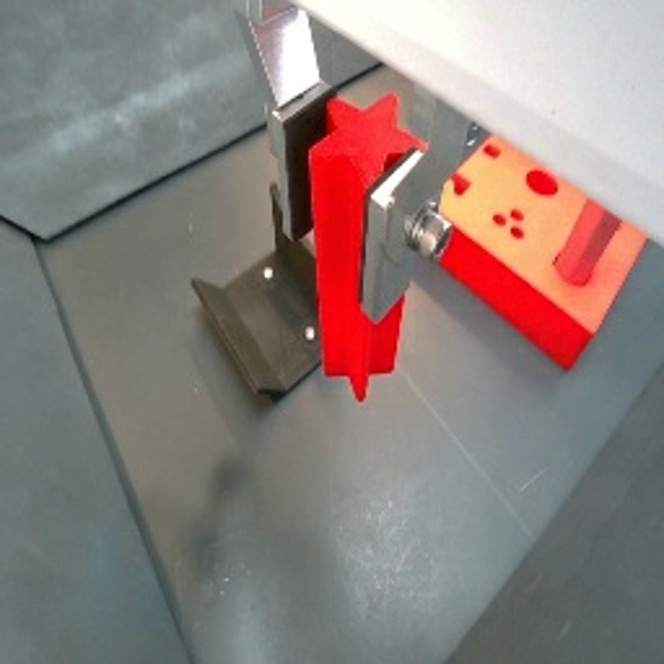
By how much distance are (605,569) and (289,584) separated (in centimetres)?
22.4

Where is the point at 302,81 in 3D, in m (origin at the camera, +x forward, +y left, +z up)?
(0.129, 0.007, 0.060)

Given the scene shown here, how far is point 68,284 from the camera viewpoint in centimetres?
44.3

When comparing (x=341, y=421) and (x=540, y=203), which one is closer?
(x=341, y=421)

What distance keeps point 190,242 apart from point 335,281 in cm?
36.5

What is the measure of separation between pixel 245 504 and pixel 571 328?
0.317 metres

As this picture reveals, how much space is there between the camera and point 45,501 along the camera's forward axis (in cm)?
28.5

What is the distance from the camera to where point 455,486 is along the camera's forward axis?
34.5 centimetres

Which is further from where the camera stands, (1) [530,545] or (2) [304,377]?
(2) [304,377]

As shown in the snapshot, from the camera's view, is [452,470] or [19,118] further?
[19,118]

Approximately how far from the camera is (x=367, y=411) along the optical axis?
0.377 metres

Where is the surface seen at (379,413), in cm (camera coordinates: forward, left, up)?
(37.6, -5.1, -5.7)

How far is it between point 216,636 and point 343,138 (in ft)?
0.934

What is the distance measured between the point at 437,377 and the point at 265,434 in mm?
168

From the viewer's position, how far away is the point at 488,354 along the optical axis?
406 mm

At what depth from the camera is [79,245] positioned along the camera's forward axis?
1.540 feet

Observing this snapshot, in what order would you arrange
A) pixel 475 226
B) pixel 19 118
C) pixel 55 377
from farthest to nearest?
pixel 19 118 → pixel 475 226 → pixel 55 377

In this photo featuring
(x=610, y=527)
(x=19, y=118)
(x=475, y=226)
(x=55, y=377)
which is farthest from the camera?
(x=19, y=118)

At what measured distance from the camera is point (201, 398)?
38.2 cm

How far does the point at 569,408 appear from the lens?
0.379 m

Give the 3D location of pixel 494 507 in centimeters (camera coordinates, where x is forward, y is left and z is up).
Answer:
(33.8, -14.2, -11.0)

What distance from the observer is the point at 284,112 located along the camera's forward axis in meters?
0.128

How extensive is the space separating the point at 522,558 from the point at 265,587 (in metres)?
0.203
